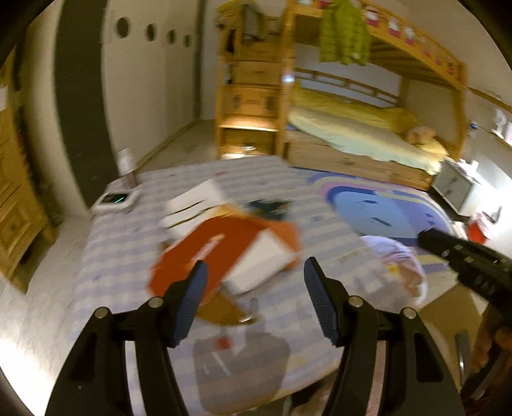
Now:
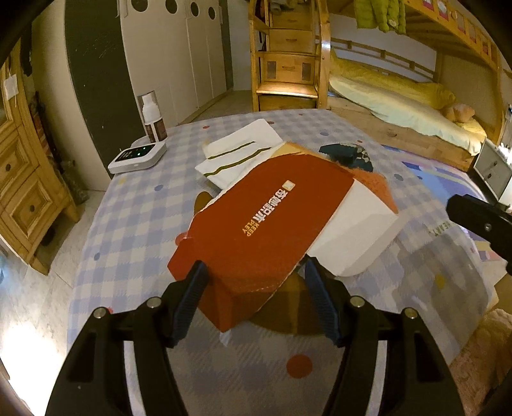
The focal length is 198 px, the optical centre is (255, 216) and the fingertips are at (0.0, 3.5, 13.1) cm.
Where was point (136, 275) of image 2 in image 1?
[126, 291]
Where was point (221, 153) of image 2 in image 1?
[179, 210]
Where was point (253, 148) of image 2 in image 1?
[201, 207]
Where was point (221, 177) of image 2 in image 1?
[177, 230]
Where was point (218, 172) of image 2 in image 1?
[176, 226]
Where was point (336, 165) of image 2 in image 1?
[250, 222]
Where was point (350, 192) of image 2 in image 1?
[256, 241]
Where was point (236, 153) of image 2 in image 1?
[189, 210]
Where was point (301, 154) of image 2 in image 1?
[227, 215]
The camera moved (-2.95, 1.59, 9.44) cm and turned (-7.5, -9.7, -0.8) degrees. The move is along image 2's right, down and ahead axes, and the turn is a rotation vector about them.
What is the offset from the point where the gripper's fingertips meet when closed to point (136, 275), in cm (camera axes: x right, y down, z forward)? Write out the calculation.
Same point in image 1: (126, 291)
Lens distortion: too large to triangulate
Depth by eye ≈ 13.3 cm
Right of the camera ≈ -9.6 cm
Down from the camera ≈ 4.8 cm
From the fingertips = (right, down, depth) - fingertips = (-9.6, 4.8, 13.3) - (0.0, 3.5, 13.1) = (-9.6, 1.3, 0.2) cm
Would closing now pinch that exact spot? no
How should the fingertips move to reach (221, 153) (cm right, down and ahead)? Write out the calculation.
Same point in image 1: (179, 210)
Lens distortion: too large to triangulate
Depth by eye ≈ 20.1 cm
Right of the camera ≈ -3.6 cm
Down from the camera ≈ -6.7 cm
From the fingertips = (right, down, depth) - fingertips = (-3.6, -6.7, 20.1) - (0.0, 3.5, 13.1) = (-3.6, -10.2, 7.0) cm
Would closing now pinch that exact spot? no
